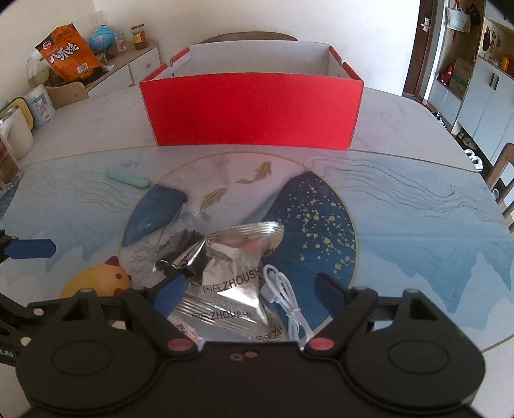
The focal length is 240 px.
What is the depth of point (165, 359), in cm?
5.0
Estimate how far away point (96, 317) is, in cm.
6.2
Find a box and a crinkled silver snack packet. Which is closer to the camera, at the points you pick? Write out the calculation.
Box: at (293, 93), depth ≈ 24.5 cm
Crinkled silver snack packet: at (220, 266), depth ≈ 15.5 cm
Comparison: 15.5 < 24.5
Closer to the camera: crinkled silver snack packet
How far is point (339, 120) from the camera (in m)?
0.268
